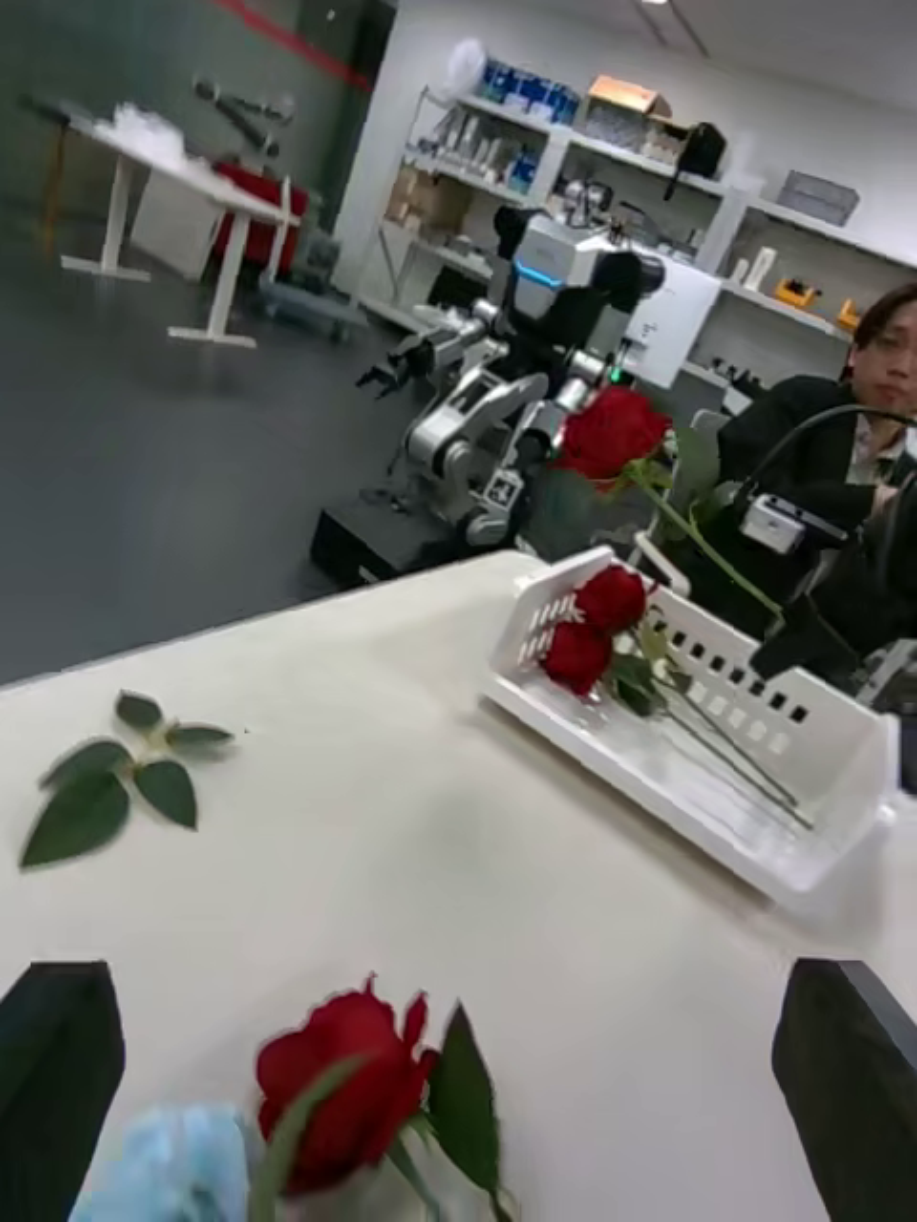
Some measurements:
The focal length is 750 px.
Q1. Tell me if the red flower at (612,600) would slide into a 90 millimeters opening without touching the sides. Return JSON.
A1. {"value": true}

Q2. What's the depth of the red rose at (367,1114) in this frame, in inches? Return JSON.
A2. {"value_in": 12.3}

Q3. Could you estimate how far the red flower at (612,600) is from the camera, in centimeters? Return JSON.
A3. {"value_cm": 76.2}

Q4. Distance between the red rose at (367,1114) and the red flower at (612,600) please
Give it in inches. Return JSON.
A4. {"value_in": 21.2}

